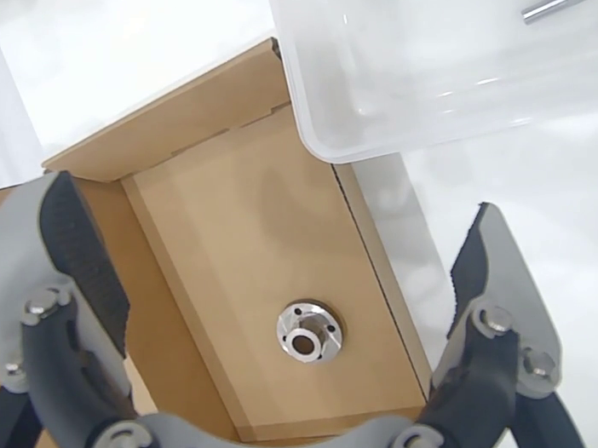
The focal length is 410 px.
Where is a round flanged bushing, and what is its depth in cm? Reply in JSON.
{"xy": [311, 335], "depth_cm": 31.1}
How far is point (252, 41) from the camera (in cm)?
29.8
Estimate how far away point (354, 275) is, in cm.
31.0
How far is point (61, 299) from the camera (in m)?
0.088
